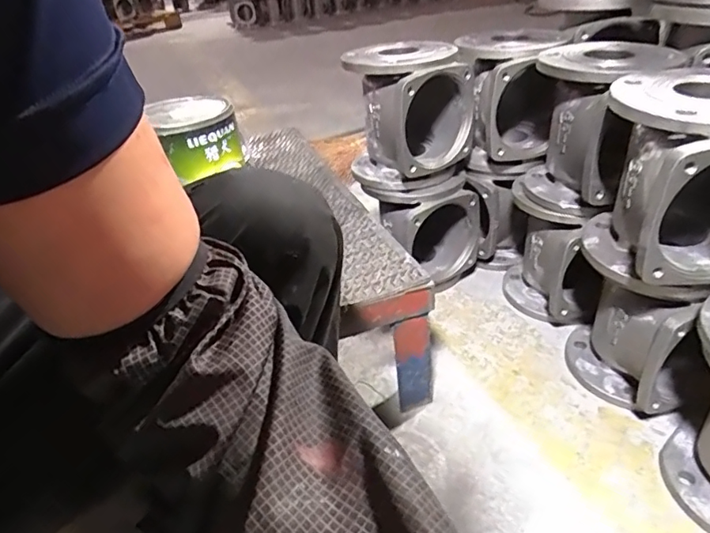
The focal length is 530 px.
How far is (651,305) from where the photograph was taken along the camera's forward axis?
61.8cm

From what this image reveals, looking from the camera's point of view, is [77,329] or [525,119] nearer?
[77,329]

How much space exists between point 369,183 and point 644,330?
456mm

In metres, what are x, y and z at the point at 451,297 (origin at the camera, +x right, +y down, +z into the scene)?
(0.175, 0.056, 0.948)

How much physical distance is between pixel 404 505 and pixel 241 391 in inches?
3.30

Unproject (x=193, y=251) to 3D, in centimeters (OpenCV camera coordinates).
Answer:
(-7.7, -0.7, 25.0)

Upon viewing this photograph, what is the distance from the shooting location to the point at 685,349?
0.700 meters

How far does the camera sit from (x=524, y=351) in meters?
0.801

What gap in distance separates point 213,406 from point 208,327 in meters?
0.036

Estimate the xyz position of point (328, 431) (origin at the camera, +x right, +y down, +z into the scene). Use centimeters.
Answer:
(-1.2, 7.2, 23.0)

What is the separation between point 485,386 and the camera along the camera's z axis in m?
0.751

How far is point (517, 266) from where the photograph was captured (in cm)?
96.2

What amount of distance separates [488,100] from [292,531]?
74.7cm

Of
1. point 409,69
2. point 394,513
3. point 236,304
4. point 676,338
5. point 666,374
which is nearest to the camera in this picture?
point 394,513

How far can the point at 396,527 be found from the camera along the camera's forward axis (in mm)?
190

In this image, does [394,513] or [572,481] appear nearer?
[394,513]

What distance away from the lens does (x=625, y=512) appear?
1.888 feet

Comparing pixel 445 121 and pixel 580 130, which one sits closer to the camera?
pixel 580 130

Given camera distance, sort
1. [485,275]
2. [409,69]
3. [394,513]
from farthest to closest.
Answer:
[485,275] → [409,69] → [394,513]

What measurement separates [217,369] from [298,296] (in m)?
0.091

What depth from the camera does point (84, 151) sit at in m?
0.197

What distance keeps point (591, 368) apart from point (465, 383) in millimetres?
179

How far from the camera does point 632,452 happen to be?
2.109ft
